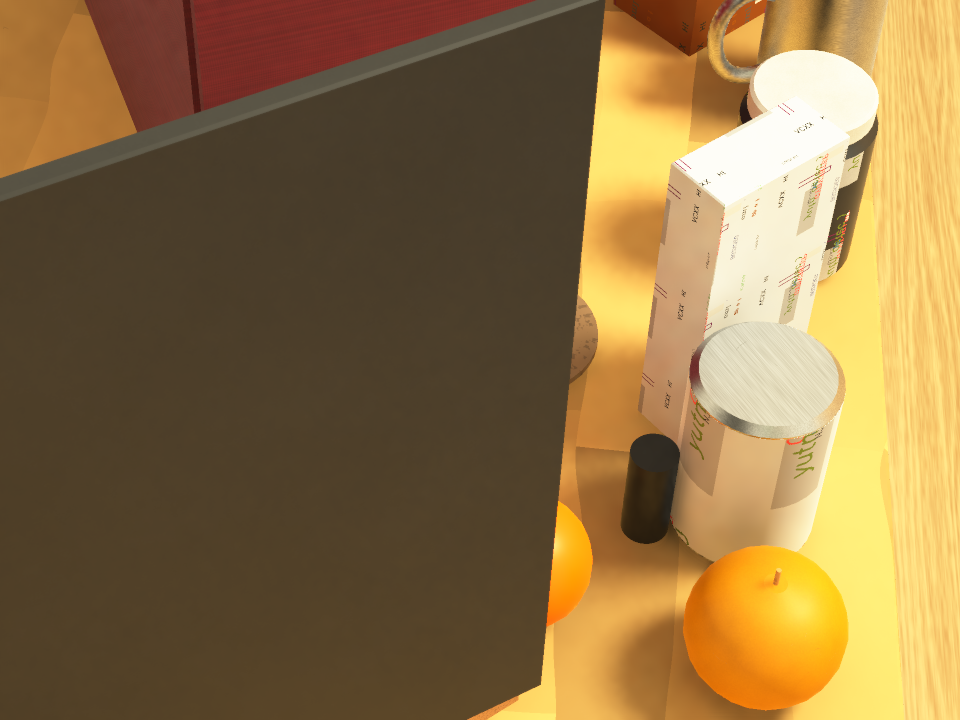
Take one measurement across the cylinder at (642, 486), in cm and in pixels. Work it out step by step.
Real span ~ 2.4 cm
Endpoints: (625, 484), (673, 492)
Span in the image = sqrt((673 - 625)**2 + (492 - 484)**2) = 49 px
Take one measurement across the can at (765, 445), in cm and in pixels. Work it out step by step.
Real span ~ 7.2 cm
Endpoints: (679, 431), (829, 456)
Span in the image = sqrt((829 - 679)**2 + (456 - 431)**2) = 152 px
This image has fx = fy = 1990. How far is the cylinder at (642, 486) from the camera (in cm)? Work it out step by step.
Depth = focal length * real span / span in the image = 1990 * 2.4 / 49 = 97.5 cm
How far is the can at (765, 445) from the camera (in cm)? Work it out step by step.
Depth = focal length * real span / span in the image = 1990 * 7.2 / 152 = 94.3 cm
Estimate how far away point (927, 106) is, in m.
2.556
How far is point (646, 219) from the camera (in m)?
1.164
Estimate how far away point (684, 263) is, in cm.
96.2
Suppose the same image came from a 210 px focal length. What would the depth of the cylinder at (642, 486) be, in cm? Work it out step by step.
Depth = focal length * real span / span in the image = 210 * 2.4 / 49 = 10.3 cm
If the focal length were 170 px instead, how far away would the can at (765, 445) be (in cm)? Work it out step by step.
Depth = focal length * real span / span in the image = 170 * 7.2 / 152 = 8.1 cm
